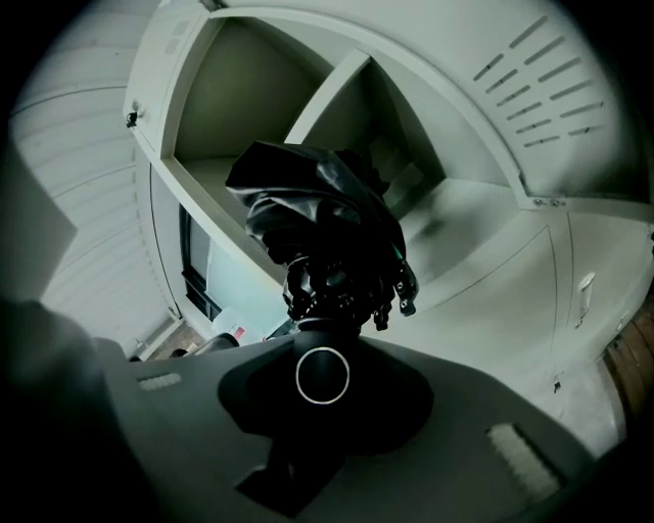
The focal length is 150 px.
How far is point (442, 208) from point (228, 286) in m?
2.205

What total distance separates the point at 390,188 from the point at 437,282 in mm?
391

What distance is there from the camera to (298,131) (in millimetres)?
142

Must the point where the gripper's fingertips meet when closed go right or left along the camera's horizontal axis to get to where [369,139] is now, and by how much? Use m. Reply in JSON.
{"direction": "right", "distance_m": 0.123}

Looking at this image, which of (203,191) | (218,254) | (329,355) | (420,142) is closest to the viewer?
(329,355)

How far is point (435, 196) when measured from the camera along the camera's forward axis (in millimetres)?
241

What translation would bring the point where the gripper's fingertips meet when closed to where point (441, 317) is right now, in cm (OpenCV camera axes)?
(12.2, 0.6, 2.5)

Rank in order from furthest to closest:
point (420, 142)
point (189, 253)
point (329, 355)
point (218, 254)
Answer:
point (189, 253)
point (218, 254)
point (420, 142)
point (329, 355)

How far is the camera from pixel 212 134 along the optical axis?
0.714 ft

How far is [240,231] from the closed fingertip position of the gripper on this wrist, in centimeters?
16.6

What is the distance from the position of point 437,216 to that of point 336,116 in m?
0.205

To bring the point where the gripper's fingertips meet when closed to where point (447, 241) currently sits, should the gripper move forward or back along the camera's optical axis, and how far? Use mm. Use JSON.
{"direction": "forward", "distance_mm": 42}

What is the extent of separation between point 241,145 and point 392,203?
18.49 inches

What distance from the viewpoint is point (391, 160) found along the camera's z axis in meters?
0.389

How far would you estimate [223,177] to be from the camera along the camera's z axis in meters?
0.266

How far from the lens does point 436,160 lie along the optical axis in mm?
219

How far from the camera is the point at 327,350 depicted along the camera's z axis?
74 millimetres

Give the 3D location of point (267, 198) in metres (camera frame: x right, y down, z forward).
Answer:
(-0.034, -0.033, 0.077)

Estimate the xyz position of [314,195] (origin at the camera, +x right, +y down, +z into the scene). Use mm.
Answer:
(-7, -32, 75)

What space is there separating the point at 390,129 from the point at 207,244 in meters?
2.030

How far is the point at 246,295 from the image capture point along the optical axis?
168.9 centimetres

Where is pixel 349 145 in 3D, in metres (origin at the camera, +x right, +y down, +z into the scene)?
(0.051, -0.278, 0.325)

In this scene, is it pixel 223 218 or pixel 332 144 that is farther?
pixel 332 144

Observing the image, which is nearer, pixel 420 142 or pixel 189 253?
pixel 420 142

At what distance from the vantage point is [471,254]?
0.111 meters

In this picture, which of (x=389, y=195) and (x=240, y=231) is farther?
(x=389, y=195)

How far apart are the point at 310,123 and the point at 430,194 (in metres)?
0.265
